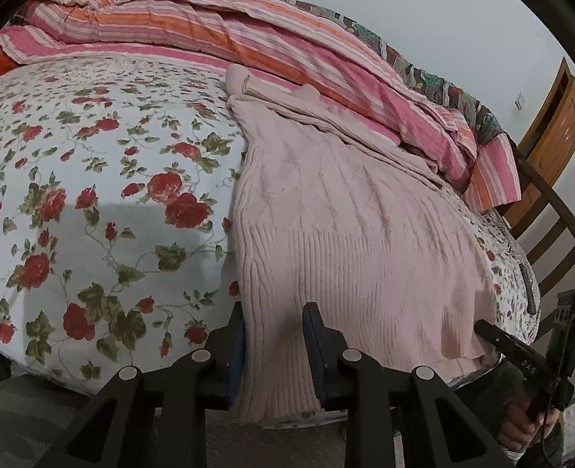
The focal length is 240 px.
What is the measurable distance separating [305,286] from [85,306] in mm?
112

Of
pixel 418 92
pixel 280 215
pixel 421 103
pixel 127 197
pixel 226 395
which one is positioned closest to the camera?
pixel 226 395

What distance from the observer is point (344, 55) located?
1.427 ft

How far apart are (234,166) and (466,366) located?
0.816 feet

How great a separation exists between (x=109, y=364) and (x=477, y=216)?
0.85m

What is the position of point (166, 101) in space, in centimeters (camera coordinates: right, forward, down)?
(-11.0, 18.4, -12.6)

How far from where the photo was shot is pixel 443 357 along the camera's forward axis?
0.15 meters

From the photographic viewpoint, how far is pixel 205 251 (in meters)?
0.12

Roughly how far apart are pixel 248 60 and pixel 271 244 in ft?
1.63

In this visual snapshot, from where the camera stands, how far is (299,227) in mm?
141

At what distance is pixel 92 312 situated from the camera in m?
0.08

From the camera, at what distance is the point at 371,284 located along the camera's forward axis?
148 millimetres

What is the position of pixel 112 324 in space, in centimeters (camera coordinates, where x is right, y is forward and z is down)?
(-7.9, 8.5, 4.0)

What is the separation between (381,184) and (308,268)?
0.418 ft

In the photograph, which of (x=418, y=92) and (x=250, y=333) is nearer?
(x=250, y=333)

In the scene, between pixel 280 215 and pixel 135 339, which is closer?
pixel 135 339

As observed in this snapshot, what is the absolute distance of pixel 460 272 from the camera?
0.676ft

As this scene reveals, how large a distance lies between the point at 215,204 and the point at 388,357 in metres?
0.14

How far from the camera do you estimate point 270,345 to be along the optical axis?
0.10 meters

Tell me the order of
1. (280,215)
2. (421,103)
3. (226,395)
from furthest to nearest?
1. (421,103)
2. (280,215)
3. (226,395)

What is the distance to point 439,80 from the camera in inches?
23.31

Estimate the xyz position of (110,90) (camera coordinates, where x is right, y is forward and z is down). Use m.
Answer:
(-0.177, 0.170, -0.152)

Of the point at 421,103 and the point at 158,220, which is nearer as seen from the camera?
the point at 158,220
